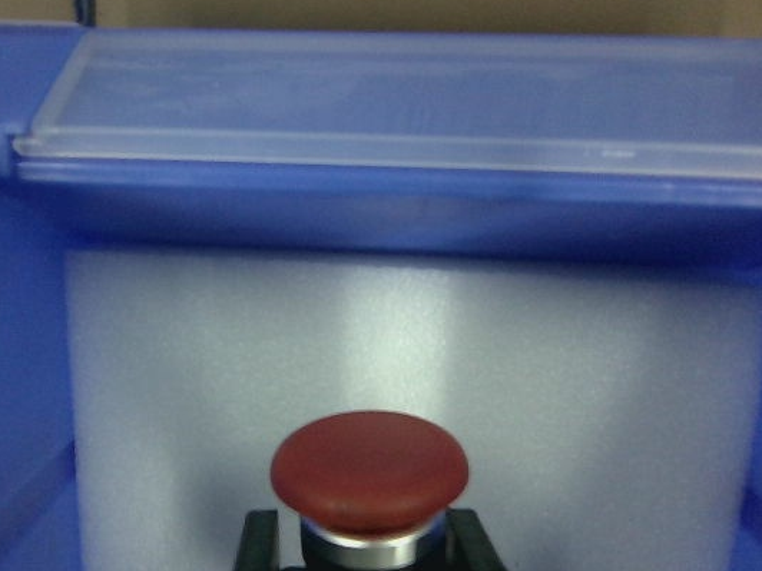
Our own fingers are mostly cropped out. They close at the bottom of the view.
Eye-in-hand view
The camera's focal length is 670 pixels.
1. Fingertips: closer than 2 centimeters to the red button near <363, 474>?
Nope
